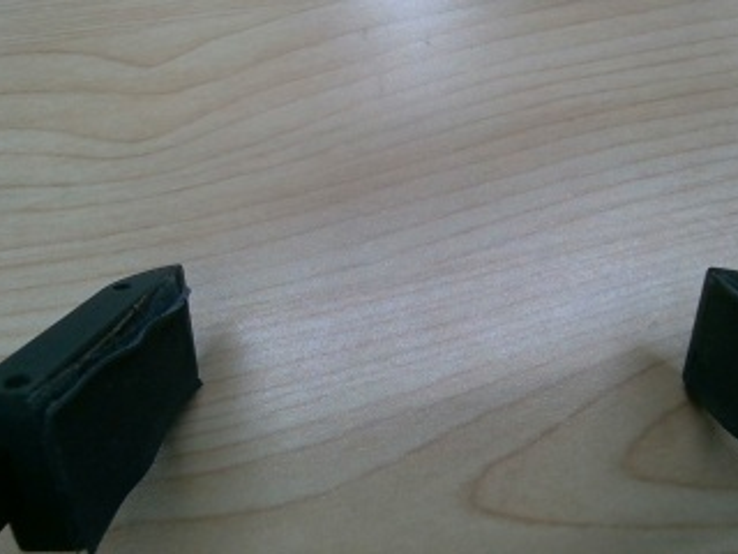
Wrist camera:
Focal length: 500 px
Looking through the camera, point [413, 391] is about 9.6 centimetres away.
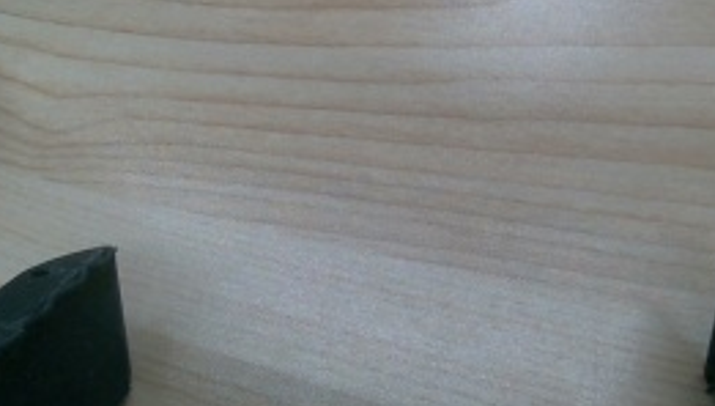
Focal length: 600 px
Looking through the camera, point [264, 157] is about 11.6 centimetres away.
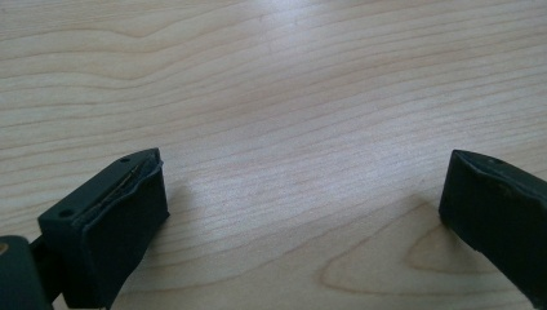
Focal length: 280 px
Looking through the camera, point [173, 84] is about 12.0 centimetres away.
